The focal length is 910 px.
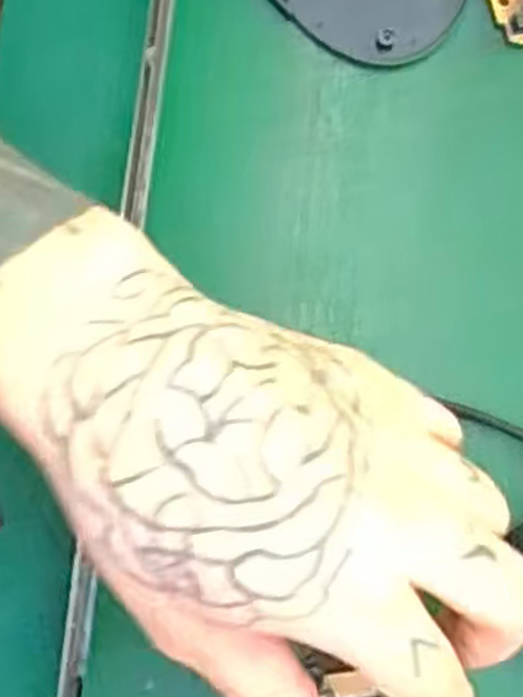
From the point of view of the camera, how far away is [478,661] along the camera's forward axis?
0.253m

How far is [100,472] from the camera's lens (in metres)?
0.196

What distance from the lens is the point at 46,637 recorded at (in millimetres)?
269

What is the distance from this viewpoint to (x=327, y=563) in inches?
7.83

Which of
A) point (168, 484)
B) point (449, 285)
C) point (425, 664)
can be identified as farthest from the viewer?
point (449, 285)

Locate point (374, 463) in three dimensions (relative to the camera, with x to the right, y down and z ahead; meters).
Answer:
(0.025, 0.026, 0.212)

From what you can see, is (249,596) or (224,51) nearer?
(249,596)

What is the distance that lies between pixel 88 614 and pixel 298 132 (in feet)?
0.546

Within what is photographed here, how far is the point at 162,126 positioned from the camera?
306 mm

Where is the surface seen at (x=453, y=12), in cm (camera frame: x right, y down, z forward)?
(6.6, -11.6, 31.1)

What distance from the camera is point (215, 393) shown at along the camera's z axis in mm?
201

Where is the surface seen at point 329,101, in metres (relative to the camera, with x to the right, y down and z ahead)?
(0.023, -0.083, 0.303)

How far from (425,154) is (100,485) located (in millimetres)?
168

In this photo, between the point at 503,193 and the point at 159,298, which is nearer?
the point at 159,298

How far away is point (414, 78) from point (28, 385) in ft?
0.596

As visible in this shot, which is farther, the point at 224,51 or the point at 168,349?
the point at 224,51

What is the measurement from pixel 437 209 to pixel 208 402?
13.8cm

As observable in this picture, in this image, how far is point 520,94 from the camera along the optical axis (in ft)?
1.015

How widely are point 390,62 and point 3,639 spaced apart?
0.724 feet

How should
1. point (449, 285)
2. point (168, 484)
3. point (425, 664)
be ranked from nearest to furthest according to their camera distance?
1. point (168, 484)
2. point (425, 664)
3. point (449, 285)

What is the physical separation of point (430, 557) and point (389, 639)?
2.0cm

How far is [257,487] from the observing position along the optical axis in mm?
198

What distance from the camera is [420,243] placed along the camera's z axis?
301mm
